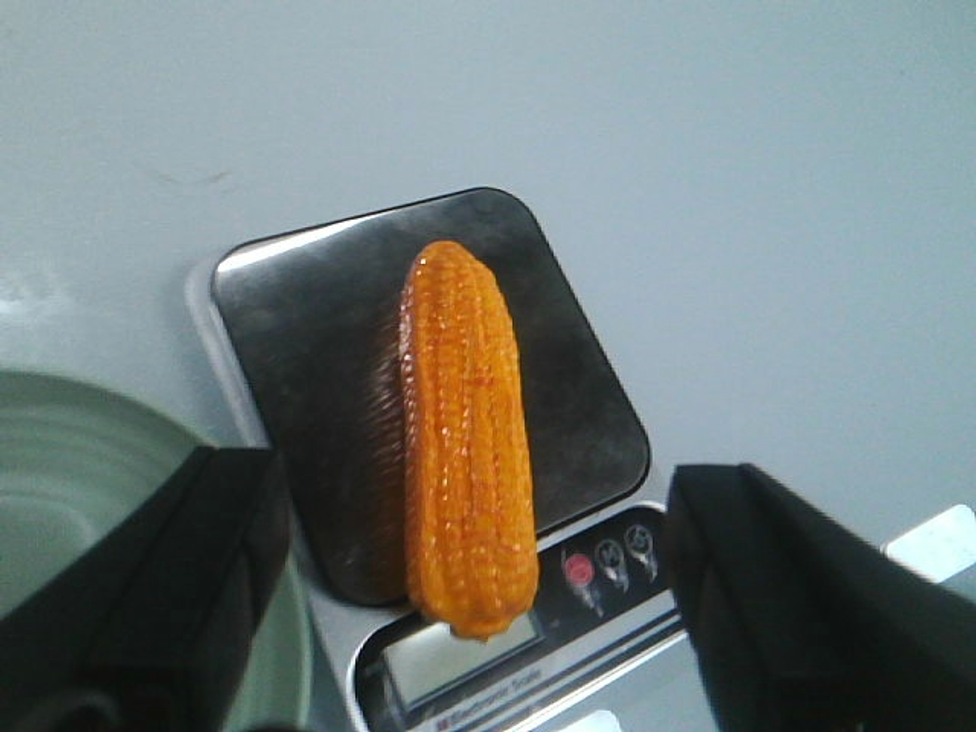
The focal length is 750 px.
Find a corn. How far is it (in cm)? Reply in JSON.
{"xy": [473, 563], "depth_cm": 22.0}
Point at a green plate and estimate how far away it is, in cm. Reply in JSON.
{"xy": [86, 453], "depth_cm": 25.9}
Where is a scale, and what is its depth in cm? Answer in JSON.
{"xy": [307, 298], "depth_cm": 27.4}
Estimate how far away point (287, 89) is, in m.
0.358
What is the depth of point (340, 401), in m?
0.264
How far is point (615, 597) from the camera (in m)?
0.281
